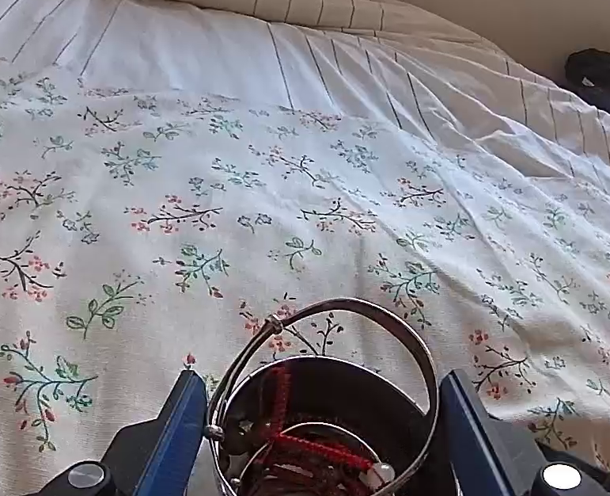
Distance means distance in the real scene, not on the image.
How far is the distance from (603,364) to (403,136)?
12.43 inches

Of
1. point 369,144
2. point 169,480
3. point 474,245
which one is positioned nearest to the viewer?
point 169,480

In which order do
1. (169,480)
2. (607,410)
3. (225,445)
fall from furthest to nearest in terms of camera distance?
(607,410) > (225,445) > (169,480)

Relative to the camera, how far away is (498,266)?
34.0cm

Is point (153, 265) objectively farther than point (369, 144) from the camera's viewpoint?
No

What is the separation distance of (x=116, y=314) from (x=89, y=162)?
15.8 centimetres

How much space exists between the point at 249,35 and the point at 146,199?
1.460 ft

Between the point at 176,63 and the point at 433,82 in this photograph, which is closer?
the point at 176,63

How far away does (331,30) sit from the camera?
77.3 centimetres

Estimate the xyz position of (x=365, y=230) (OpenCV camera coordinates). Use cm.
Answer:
(4.1, -1.2, 33.1)

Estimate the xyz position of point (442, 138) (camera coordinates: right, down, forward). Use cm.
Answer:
(17.3, -13.9, 59.1)

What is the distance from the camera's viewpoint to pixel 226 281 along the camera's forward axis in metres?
0.270

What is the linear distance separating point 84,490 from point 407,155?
447mm

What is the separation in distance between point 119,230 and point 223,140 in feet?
0.537

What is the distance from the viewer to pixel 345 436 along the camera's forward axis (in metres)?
0.184

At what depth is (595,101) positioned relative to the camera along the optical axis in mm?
838

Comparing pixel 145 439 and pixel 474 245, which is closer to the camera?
pixel 145 439

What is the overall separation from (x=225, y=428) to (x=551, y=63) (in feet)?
4.004

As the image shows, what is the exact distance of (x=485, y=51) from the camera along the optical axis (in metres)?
0.774

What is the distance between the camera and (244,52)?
611 mm

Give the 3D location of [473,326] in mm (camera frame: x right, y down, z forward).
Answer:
(102, 48, 282)

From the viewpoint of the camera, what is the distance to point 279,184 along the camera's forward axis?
14.82 inches

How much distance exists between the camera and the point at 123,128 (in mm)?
384
